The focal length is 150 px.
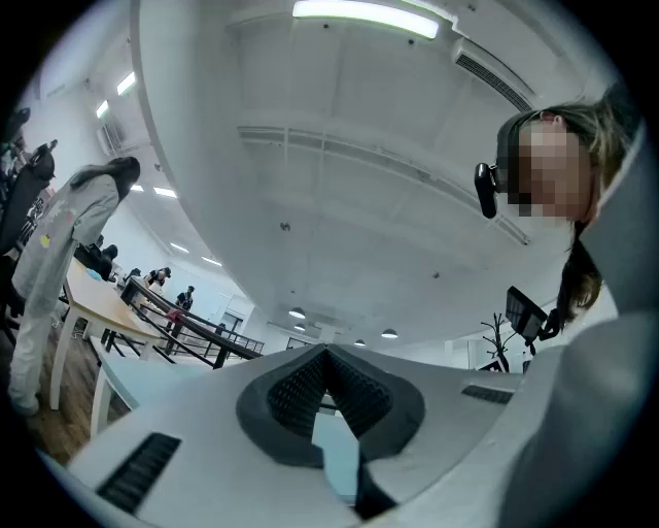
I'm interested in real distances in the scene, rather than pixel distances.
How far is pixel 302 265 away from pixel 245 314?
10.016 feet

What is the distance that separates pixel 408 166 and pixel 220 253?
3.715m

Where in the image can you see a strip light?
(371, 14)

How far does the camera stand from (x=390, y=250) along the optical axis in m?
3.210

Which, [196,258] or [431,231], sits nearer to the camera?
[431,231]

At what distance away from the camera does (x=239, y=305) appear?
5.247 metres

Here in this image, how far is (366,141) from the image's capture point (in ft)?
5.692

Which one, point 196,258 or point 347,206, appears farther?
point 196,258

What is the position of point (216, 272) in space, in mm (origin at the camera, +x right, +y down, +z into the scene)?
(-4359, 329, 5222)

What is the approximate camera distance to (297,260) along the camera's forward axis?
4.325m

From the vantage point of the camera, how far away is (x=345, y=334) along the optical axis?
22.267 feet

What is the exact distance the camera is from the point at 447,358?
3.250m

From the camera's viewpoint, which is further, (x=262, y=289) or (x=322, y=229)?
(x=262, y=289)

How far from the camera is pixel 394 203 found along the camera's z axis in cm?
248.2

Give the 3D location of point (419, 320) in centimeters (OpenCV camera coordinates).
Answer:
(289.6, 180.7, 444.8)

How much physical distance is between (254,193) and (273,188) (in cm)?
46.5

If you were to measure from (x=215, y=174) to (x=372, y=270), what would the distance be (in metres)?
3.815

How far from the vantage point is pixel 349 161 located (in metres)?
2.140
